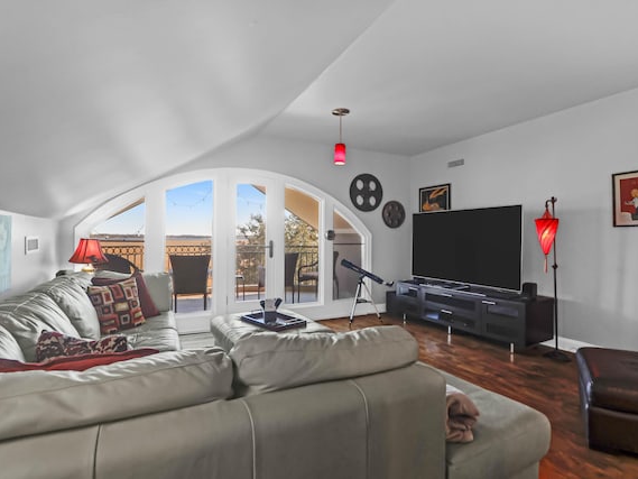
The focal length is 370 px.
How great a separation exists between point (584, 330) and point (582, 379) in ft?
5.87

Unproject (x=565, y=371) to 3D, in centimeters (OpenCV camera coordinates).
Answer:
(216, 116, 325)

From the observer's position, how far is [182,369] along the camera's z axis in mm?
964

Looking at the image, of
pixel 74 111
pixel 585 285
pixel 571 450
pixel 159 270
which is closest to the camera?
pixel 74 111

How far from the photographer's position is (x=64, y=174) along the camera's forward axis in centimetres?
220

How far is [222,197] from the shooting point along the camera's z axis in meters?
4.70

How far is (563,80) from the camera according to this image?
319 cm

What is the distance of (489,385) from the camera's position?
9.64 feet

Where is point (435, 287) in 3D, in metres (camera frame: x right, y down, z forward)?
(1.49, 0.62, 4.73)

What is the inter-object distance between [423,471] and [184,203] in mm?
4149

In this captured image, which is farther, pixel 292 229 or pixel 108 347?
pixel 292 229

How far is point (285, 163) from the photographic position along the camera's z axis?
16.6ft

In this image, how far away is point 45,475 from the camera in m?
0.72

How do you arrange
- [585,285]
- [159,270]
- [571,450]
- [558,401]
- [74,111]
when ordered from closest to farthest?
[74,111]
[571,450]
[558,401]
[585,285]
[159,270]

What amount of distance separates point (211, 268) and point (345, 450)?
395 centimetres

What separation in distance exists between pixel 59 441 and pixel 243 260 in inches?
162

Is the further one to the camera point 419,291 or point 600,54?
point 419,291

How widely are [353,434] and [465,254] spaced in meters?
3.88

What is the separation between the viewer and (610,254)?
3.53m

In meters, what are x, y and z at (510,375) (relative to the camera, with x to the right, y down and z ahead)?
(1.64, 1.16, 3.17)

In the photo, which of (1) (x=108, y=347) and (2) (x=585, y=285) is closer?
(1) (x=108, y=347)

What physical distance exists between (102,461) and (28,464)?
0.13m

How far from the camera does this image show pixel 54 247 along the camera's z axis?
3761 mm
